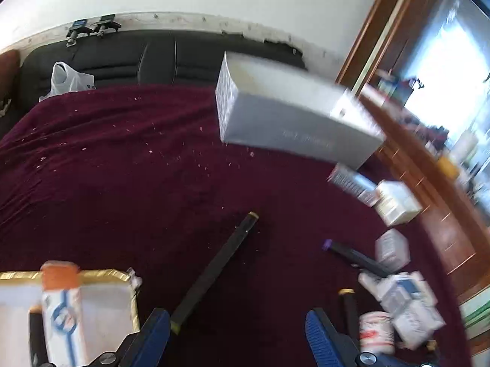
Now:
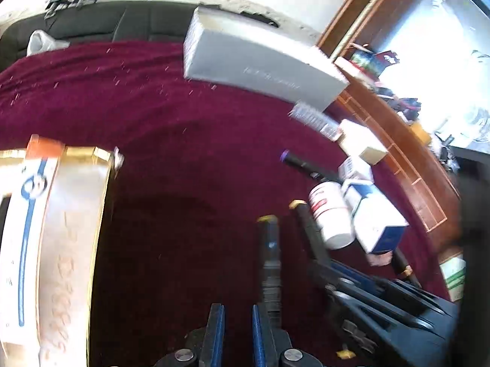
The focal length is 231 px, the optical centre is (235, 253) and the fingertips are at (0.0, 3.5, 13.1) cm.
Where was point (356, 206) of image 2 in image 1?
[400, 306]
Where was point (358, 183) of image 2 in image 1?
[398, 278]
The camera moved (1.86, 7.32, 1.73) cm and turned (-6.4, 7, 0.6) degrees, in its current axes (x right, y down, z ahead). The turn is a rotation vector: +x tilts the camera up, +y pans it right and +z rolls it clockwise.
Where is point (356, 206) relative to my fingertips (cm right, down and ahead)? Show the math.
In image 1: (400, 306)
Lens distortion: too large to triangulate
Depth by eye: about 19.6 cm
Right of the camera: about 11.6 cm
Down from the camera: about -4.5 cm
From the fingertips = (right, down, depth) - fingertips = (11.6, -4.5, 19.6) - (0.0, 3.5, 13.1) = (11.6, -8.0, 6.5) cm
Would the fingertips close on that exact spot? no
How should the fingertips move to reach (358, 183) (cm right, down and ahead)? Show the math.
In image 1: (398, 278)
Lens distortion: too large to triangulate
Depth by eye: about 20.7 cm
Right of the camera: about 12.7 cm
Down from the camera: about -7.2 cm
From the fingertips = (right, down, depth) - fingertips = (12.7, -7.2, 20.7) - (0.0, 3.5, 13.1) = (12.7, -10.7, 7.6) cm
Would the fingertips close on that exact spot? no
